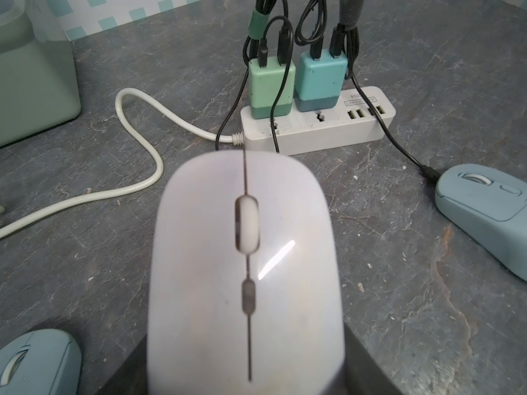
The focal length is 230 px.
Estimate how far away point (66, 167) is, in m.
0.252
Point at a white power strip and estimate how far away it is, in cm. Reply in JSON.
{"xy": [344, 125], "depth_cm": 22.4}
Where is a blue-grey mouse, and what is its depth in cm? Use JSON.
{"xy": [31, 372], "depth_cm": 13.8}
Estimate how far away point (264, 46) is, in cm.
18.8
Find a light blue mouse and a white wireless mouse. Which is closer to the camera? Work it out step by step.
Light blue mouse: at (515, 220), depth ≈ 16.6 cm
White wireless mouse: at (246, 323), depth ≈ 5.9 cm
Depths: 5.9 < 16.6
Answer: white wireless mouse
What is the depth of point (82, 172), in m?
0.248
